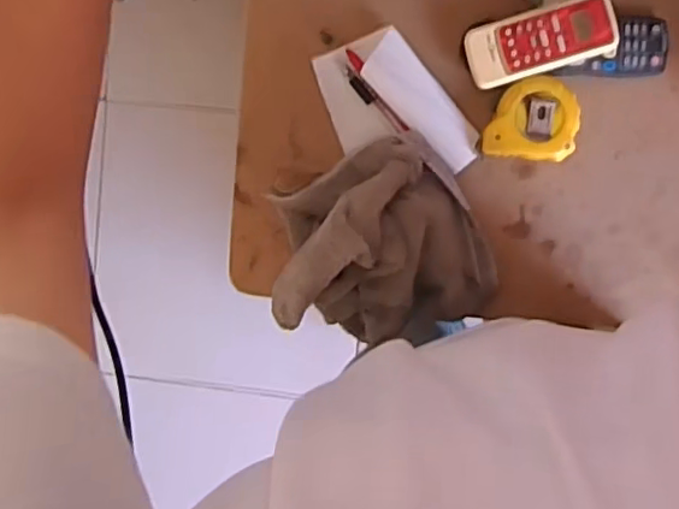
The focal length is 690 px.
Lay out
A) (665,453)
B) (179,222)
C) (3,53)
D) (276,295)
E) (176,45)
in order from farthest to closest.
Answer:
(179,222), (176,45), (276,295), (3,53), (665,453)

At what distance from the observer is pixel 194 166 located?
67.46 inches

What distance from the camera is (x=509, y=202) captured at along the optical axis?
26.56 inches

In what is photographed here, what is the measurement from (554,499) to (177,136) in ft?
5.030

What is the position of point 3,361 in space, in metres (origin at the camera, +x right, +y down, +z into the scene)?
(-0.125, 0.040, 0.264)

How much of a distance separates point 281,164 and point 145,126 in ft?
3.290

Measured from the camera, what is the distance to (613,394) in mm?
304

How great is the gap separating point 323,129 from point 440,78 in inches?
4.90

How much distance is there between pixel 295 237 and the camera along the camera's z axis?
0.687 metres

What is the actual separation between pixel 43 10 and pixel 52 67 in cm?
2.6

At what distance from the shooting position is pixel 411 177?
2.052 ft

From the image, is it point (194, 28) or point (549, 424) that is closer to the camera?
point (549, 424)

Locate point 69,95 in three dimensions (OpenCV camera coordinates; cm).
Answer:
(-13.1, -7.8, 34.5)

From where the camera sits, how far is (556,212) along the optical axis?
0.668 metres

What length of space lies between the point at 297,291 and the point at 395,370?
27.2 cm

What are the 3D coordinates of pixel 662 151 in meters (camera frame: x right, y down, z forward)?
(0.308, -0.099, 0.643)

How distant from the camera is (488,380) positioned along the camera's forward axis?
0.334 metres

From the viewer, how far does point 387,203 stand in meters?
0.606

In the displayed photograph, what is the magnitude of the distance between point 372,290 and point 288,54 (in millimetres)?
244

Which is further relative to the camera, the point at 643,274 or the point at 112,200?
the point at 112,200

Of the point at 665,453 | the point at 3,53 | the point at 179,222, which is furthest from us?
the point at 179,222

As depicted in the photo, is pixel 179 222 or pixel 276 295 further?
pixel 179 222

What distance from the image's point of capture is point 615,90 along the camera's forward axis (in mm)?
644
